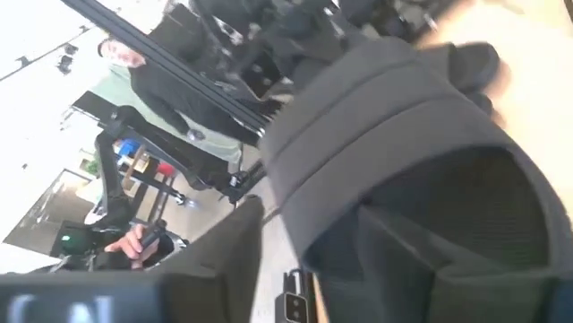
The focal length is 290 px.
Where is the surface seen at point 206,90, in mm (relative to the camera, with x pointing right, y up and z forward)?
(-182, 160, 666)

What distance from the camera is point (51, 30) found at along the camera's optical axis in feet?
10.110

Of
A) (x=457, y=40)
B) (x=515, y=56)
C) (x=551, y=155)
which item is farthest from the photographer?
(x=457, y=40)

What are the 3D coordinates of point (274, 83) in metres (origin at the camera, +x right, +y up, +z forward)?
(-0.013, 0.083, 0.320)

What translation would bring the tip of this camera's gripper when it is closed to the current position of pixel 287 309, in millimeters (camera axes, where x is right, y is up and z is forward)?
(-8, -201, 321)

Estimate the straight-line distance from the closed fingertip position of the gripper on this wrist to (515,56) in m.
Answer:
0.449

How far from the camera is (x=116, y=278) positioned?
0.114 feet

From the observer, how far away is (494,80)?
405 mm

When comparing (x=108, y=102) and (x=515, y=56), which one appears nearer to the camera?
(x=515, y=56)

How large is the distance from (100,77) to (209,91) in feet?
10.404

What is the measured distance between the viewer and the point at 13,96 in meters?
3.021

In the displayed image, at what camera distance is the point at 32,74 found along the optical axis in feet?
10.197

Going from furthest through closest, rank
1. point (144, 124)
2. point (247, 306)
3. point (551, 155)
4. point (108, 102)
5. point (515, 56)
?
1. point (108, 102)
2. point (144, 124)
3. point (515, 56)
4. point (551, 155)
5. point (247, 306)

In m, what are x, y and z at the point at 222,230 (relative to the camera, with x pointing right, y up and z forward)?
(-0.016, -0.018, 0.075)

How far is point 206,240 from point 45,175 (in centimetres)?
417.8

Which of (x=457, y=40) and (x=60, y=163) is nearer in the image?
(x=457, y=40)

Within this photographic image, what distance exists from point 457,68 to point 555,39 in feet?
0.356

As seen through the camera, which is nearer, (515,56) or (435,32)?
(515,56)

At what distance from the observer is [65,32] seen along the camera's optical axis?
3191 mm

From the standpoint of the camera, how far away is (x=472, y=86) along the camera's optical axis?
1.342 feet

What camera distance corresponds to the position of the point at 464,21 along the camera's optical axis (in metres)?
0.511

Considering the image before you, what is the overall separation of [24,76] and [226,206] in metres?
2.530

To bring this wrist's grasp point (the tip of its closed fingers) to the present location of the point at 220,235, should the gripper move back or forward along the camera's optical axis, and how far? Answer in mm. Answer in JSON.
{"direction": "back", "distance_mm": 37}

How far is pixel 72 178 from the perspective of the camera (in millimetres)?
3395

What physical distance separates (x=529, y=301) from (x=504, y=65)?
0.482 metres

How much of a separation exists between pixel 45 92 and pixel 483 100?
4.114 meters

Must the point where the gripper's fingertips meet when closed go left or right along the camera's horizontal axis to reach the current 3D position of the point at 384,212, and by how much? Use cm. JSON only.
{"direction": "right", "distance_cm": 1.9}
